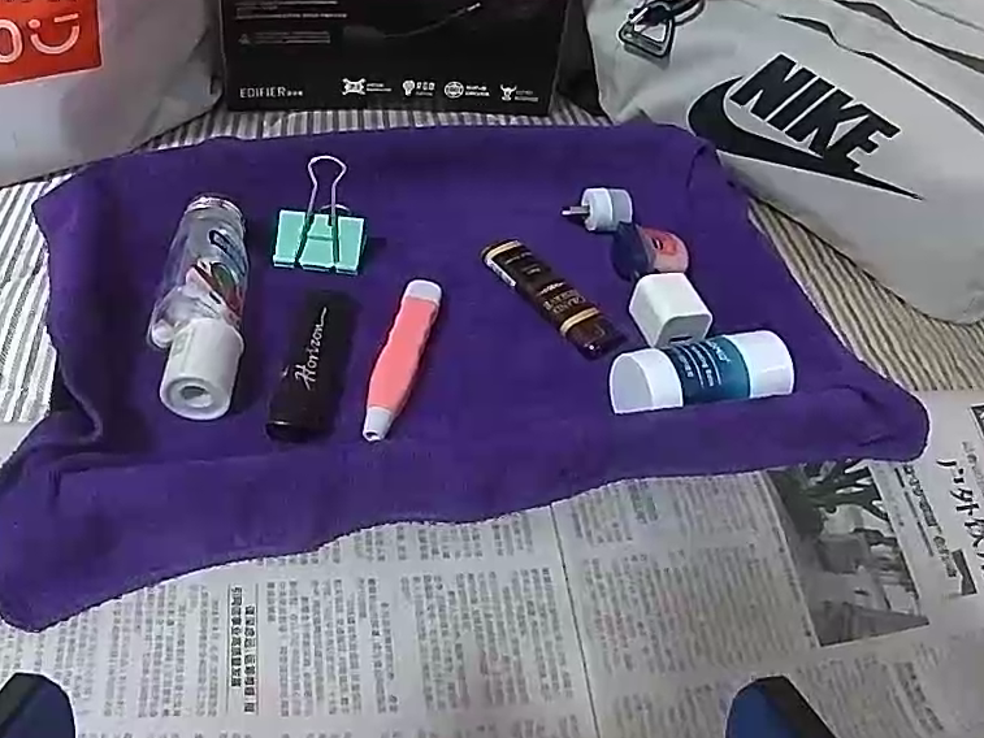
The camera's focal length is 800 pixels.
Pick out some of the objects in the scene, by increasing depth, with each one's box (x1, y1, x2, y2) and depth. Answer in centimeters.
white cylindrical bottle: [608, 330, 794, 414], 30.6 cm
clear plastic bottle: [148, 196, 248, 421], 31.5 cm
coral pink pen: [363, 279, 442, 442], 32.3 cm
black gold tube: [482, 240, 623, 360], 35.5 cm
teal binder clip: [272, 155, 365, 274], 36.7 cm

